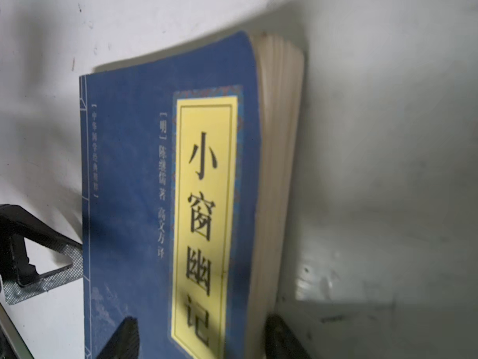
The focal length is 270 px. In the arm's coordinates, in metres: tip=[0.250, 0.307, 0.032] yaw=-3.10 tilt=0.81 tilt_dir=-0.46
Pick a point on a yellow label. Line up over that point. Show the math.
Yellow label: pixel (207, 116)
Going straight down, the gripper lands at: (203, 327)
Error right in the picture ≈ 0.003 m
Error up in the picture ≈ 0.070 m
Picture right, in the arm's axes = (cos(yaw), sin(yaw)) = (cos(-3.10), sin(-3.10)) = (-0.999, -0.042)
Picture up, in the arm's axes = (-sin(yaw), cos(yaw)) = (0.042, -0.999)
Move = error right * picture right + error up * picture up = 0.003 * (-0.999, -0.042) + 0.070 * (0.042, -0.999) = (0.000, -0.070) m
Target = tip + move = (0.250, 0.307) + (0.000, -0.070) = (0.250, 0.237) m
Distance to move = sqrt(0.000^2 + (-0.070)^2) = 0.070 m
Lined up before moving (within 0.02 m)? 0.070 >= 0.02, so no
